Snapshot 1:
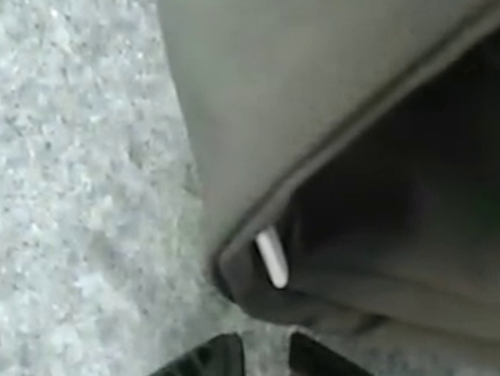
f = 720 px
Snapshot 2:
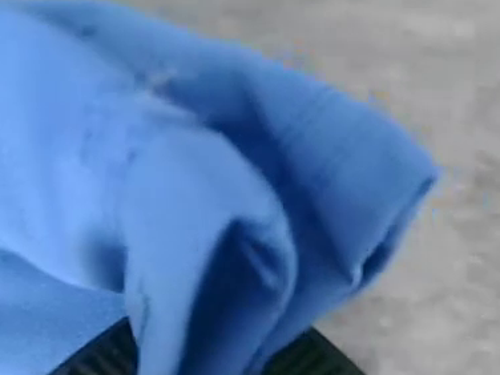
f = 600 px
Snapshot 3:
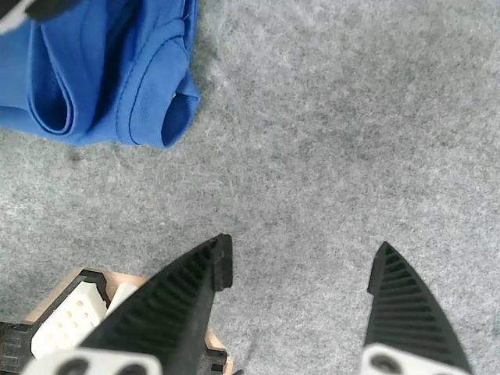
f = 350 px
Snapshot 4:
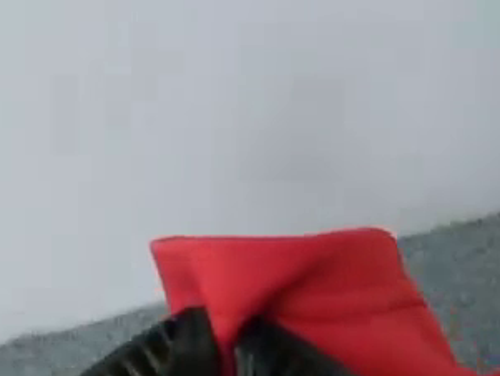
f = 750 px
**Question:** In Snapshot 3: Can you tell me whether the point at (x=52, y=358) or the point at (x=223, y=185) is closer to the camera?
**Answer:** the point at (x=52, y=358)

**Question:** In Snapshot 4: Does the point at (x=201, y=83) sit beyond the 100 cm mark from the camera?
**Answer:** nope

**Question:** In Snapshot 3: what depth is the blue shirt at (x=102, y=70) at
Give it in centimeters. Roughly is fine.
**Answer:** about 18 cm

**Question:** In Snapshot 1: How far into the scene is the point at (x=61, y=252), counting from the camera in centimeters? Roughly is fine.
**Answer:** about 13 cm

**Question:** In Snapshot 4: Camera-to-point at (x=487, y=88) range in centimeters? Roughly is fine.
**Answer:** about 52 cm

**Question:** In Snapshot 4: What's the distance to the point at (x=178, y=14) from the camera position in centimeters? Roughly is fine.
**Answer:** about 45 cm

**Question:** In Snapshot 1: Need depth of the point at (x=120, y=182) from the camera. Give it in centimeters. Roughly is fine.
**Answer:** about 13 cm

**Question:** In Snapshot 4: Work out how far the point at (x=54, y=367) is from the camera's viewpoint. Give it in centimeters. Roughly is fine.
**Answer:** about 51 cm

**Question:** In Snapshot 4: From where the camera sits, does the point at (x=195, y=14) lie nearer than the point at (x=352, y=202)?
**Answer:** yep

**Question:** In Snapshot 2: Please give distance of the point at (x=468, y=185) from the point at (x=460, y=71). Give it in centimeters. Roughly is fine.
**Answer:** about 3 cm

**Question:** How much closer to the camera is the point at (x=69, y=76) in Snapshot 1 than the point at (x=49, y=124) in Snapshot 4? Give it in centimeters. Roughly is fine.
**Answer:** 35 cm

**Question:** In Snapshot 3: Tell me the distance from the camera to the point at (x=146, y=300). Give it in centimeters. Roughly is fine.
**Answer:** about 9 cm

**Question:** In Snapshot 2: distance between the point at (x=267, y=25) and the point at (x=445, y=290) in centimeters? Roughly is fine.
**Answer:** about 8 cm

